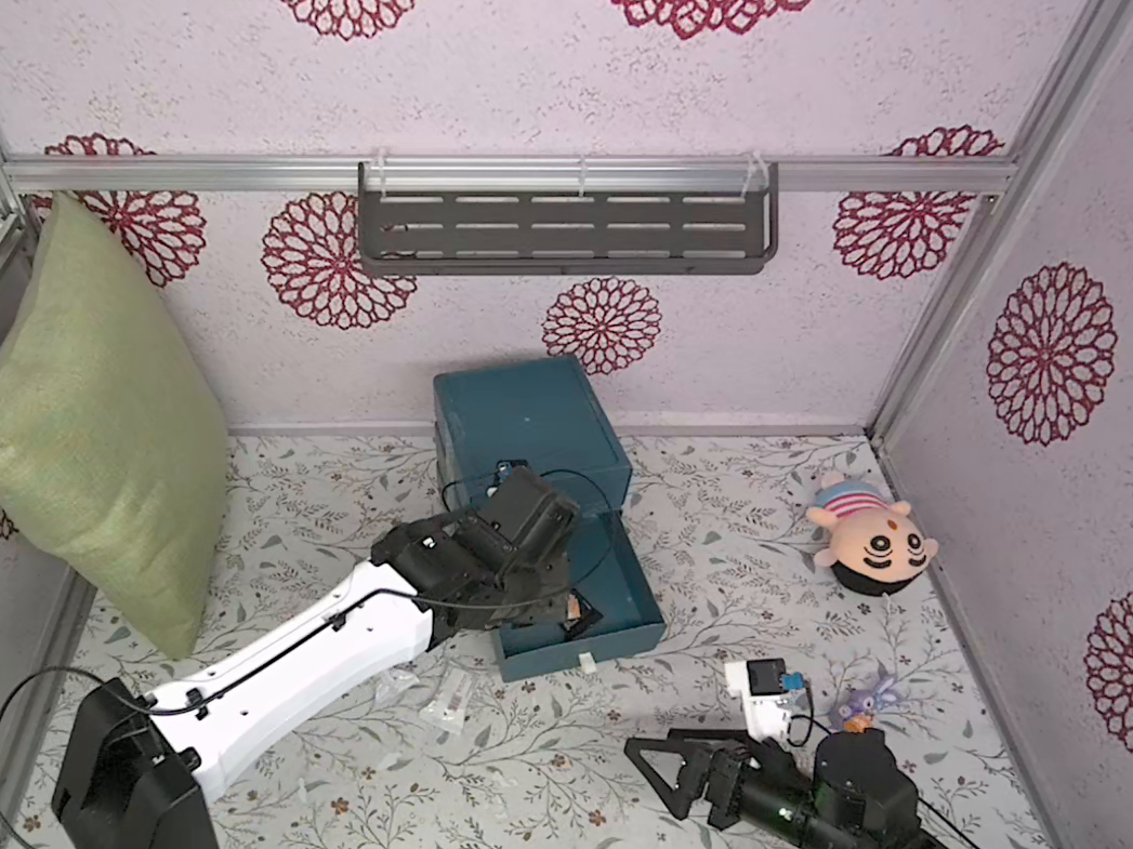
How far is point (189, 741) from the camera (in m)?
0.45
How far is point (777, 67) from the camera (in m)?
0.88
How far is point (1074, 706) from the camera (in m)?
0.90
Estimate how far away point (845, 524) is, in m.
1.06
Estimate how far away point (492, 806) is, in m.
0.88
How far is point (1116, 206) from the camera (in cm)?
84.0
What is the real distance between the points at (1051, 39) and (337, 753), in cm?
109.9
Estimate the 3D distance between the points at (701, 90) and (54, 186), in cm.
75.4
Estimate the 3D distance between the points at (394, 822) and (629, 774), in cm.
26.6
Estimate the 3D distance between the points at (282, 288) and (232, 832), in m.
0.69
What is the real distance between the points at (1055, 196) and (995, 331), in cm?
16.9
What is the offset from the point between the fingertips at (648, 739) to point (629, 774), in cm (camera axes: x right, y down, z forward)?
0.9, 7.8, 13.4
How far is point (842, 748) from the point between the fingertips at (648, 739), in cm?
19.6
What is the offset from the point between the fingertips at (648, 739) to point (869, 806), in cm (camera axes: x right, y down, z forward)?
12.0, -0.3, -18.2
